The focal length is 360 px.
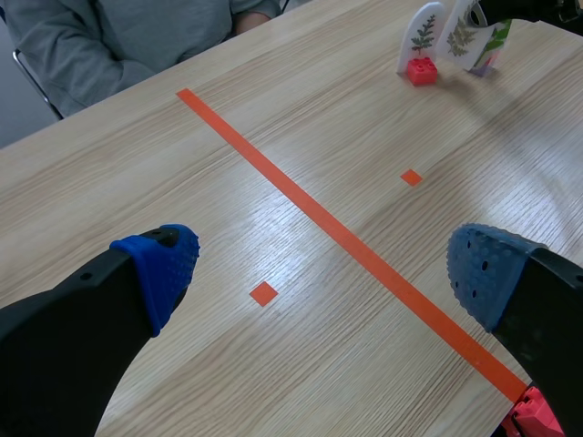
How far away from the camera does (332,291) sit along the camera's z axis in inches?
13.65

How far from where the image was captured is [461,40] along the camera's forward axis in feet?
1.482

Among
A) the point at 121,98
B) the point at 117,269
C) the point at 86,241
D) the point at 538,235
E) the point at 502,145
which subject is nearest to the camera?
the point at 117,269

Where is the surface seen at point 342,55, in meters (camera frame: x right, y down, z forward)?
(0.072, -0.259, 0.543)

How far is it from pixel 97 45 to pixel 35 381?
0.718 metres

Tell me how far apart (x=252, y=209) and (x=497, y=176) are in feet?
0.925

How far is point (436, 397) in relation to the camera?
0.961 ft

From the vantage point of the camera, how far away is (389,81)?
1.654 ft

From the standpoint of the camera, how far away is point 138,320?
0.090m

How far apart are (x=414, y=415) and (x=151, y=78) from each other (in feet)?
1.815

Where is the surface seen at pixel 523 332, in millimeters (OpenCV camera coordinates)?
(55, 26, 86)

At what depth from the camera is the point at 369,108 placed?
478 mm

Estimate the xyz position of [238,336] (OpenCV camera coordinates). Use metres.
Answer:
(-0.052, 0.102, 0.330)

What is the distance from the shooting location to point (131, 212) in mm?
411

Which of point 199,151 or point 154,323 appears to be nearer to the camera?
point 154,323

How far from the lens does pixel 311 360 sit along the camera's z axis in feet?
1.033

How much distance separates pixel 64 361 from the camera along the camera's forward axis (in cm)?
6.8

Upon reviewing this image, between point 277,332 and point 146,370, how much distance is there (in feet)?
0.399

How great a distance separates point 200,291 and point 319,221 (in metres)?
0.143

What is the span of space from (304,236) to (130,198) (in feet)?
0.697

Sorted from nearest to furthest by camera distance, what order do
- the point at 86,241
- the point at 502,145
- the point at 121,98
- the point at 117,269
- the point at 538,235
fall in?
the point at 117,269, the point at 538,235, the point at 86,241, the point at 502,145, the point at 121,98

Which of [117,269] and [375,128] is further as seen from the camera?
[375,128]
